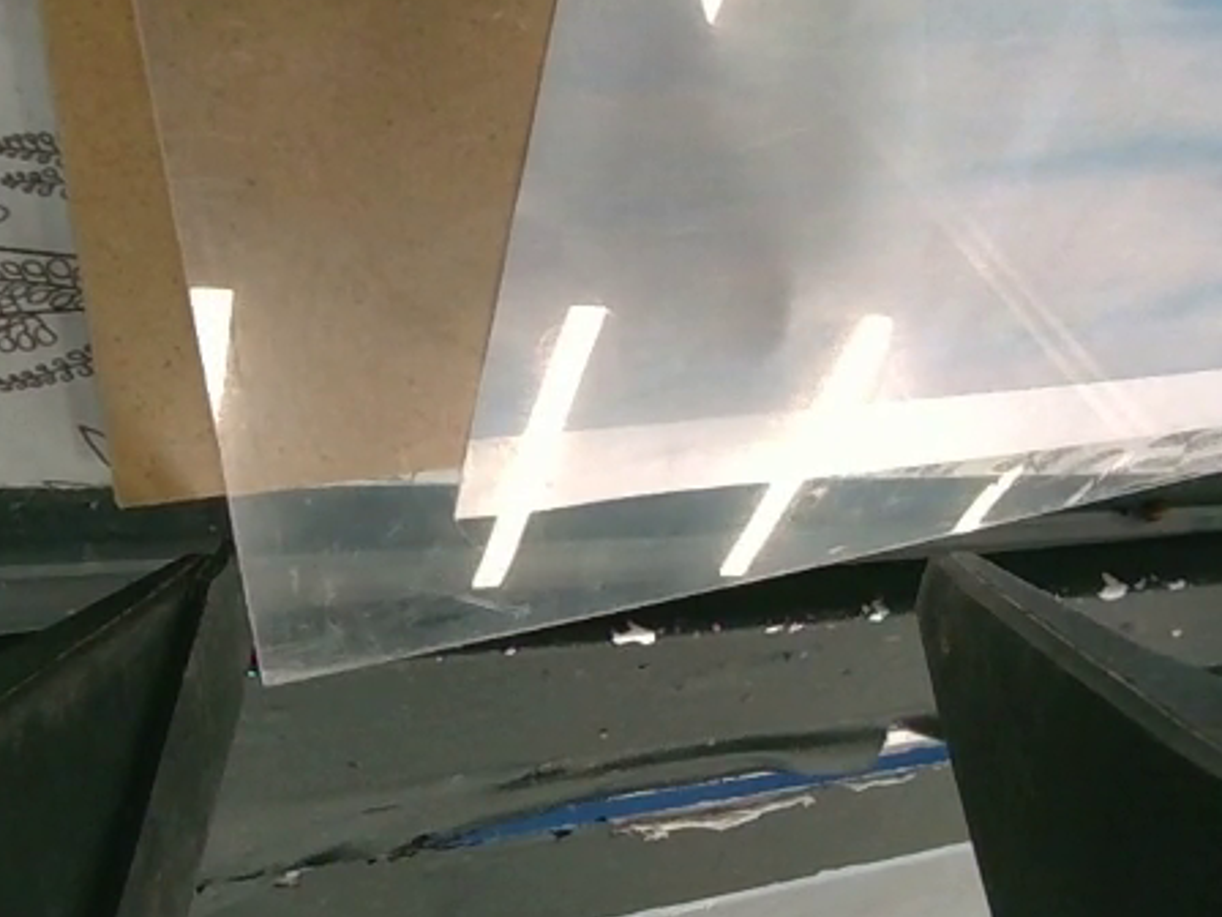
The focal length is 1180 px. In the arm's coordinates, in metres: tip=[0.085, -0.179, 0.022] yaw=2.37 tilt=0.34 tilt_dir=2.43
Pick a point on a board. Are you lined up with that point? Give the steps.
Board: at (309, 94)
Where the gripper would land: (560, 498)
Offset right in the picture: about -0.020 m
Offset up in the picture: about 0.067 m
Picture right, in the arm's axes = (cos(yaw), sin(yaw)) = (cos(2.37), sin(2.37)) = (-0.717, 0.697)
Picture up, in the arm's axes = (-sin(yaw), cos(yaw)) = (-0.697, -0.717)
Move = offset right * picture right + offset up * picture up = -0.020 * (-0.717, 0.697) + 0.067 * (-0.697, -0.717) = (-0.032, -0.062) m
Goal = tip + move = (0.085, -0.179) + (-0.032, -0.062) = (0.053, -0.241) m
Length of the move = sqrt((-0.032)^2 + (-0.062)^2) = 0.070 m
Lined up (within 0.02 m)? 0.070 >= 0.02, so no
